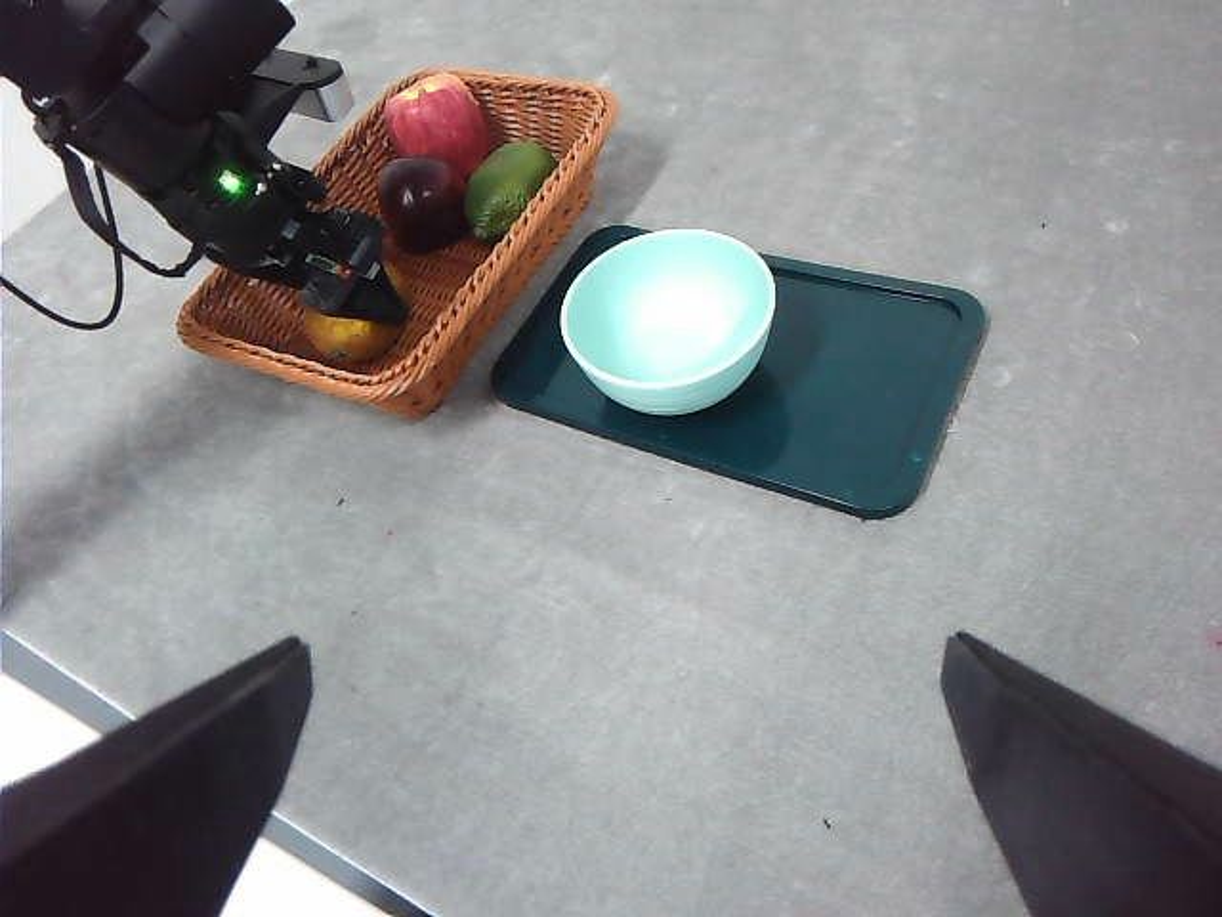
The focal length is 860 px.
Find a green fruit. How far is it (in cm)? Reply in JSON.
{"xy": [503, 184], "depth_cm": 56.3}
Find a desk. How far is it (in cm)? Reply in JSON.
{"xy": [571, 612], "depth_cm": 43.8}
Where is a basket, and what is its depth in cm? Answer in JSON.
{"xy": [459, 325], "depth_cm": 49.8}
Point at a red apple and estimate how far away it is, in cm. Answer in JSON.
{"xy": [436, 119], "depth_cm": 59.7}
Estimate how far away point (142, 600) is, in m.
0.49
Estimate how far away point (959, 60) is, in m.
0.64
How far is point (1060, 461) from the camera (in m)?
0.44
